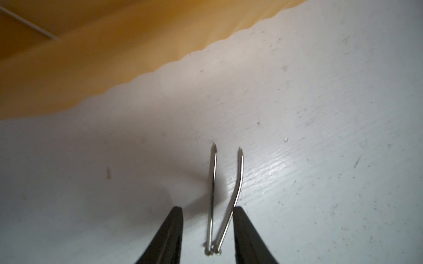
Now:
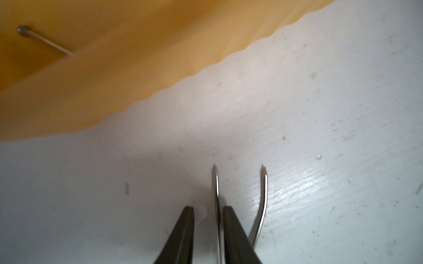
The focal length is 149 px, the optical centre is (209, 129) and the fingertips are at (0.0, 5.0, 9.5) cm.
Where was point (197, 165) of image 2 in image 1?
[180, 148]
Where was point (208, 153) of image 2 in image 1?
[190, 137]
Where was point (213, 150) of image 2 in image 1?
[196, 134]
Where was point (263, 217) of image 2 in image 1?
[238, 192]
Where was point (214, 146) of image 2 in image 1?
[196, 131]
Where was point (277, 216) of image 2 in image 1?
[250, 191]
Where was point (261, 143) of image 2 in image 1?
[239, 128]
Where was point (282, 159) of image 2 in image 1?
[256, 142]
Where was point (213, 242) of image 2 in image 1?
[204, 210]
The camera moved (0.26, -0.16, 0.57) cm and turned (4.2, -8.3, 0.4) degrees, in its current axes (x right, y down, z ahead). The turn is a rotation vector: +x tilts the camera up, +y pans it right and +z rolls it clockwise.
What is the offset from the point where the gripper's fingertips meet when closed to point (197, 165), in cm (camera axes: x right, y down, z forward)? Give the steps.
Match in image 1: (180, 148)
Lens distortion: small
With the camera's turn undone = (180, 148) rotated by (-4.2, 8.3, -0.4) degrees = (202, 159)
Disparity in y = 159 - 165 = -6 px, too small to triangulate
Depth ≈ 8.8 cm
Right of the camera = (x - centre x) · depth / focal length = (197 - 209) · 8.8 / 149 = -0.7 cm
Down from the camera = (y - centre y) · depth / focal length = (165 - 129) · 8.8 / 149 = 2.1 cm
Offset = (right, down, depth) - fingertips = (-0.7, 2.1, 8.8) - (0.0, 5.0, 9.5) = (-0.7, -2.9, -0.7) cm
Is that point where the fingertips would close? no
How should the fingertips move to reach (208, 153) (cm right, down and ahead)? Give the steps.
Match in image 1: (190, 137)
Lens distortion: small
With the camera's turn undone = (190, 137) rotated by (-4.2, 8.3, -0.4) degrees = (212, 148)
Disparity in y = 148 - 153 = -5 px, too small to triangulate
Depth ≈ 8.7 cm
Right of the camera = (x - centre x) · depth / focal length = (208 - 209) · 8.7 / 149 = -0.1 cm
Down from the camera = (y - centre y) · depth / focal length = (153 - 129) · 8.7 / 149 = 1.4 cm
Offset = (right, down, depth) - fingertips = (-0.1, 1.4, 8.7) - (0.0, 5.0, 9.5) = (-0.1, -3.6, -0.8) cm
Is that point where the fingertips would close? no
